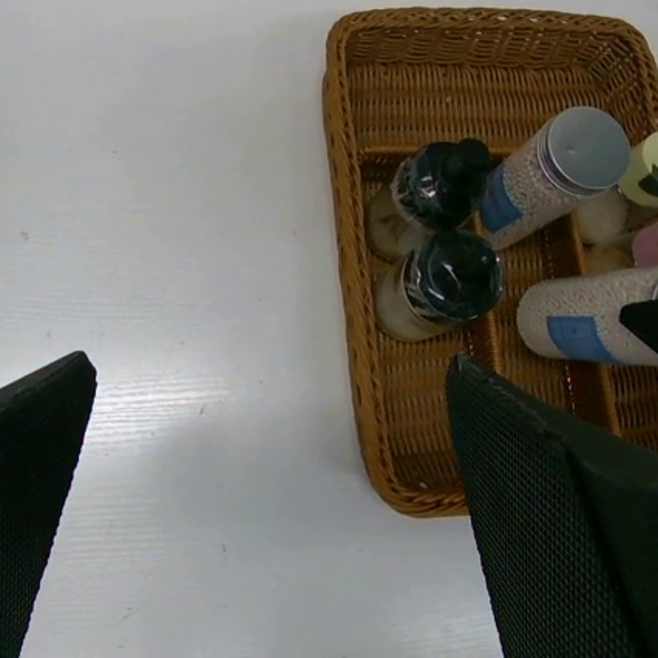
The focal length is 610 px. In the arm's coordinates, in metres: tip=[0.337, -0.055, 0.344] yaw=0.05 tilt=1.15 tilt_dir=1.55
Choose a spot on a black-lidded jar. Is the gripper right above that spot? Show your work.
Black-lidded jar: at (436, 190)
Where the gripper would land: (214, 424)
Gap right in the picture: about 0.134 m
Gap up in the picture: about 0.146 m
Picture right, in the arm's axes = (cos(yaw), sin(yaw)) = (cos(0.05), sin(0.05)) = (0.999, 0.050)
Picture up, in the arm's axes = (-sin(yaw), cos(yaw)) = (-0.050, 0.999)
Move = gap right * picture right + gap up * picture up = 0.134 * (0.999, 0.050) + 0.146 * (-0.050, 0.999) = (0.127, 0.153) m
New position = tip + move = (0.337, -0.055) + (0.127, 0.153) = (0.464, 0.098) m
Length of the move = sqrt(0.127^2 + 0.153^2) = 0.199 m
Lined up (within 0.02 m)? 0.199 >= 0.02, so no
